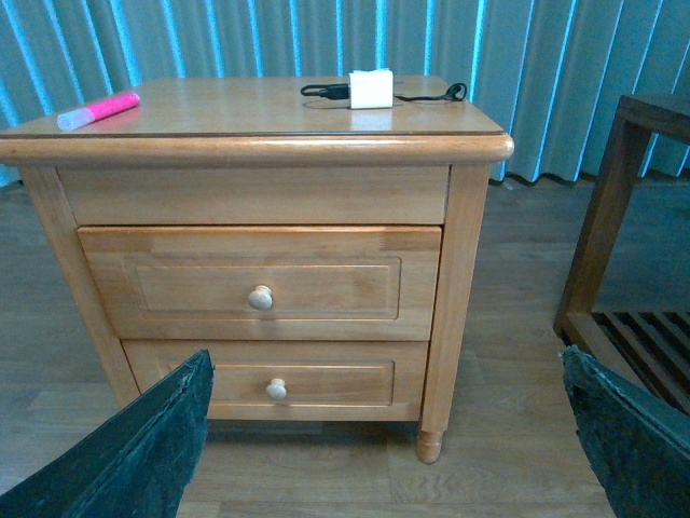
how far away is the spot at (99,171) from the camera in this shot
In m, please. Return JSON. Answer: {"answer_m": 0.403}
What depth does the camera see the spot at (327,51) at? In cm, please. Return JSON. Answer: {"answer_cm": 141.7}
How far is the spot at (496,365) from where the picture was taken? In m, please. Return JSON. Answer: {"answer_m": 0.816}
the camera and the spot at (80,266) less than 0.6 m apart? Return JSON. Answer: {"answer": true}
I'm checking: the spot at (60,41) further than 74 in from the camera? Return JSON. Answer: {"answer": false}
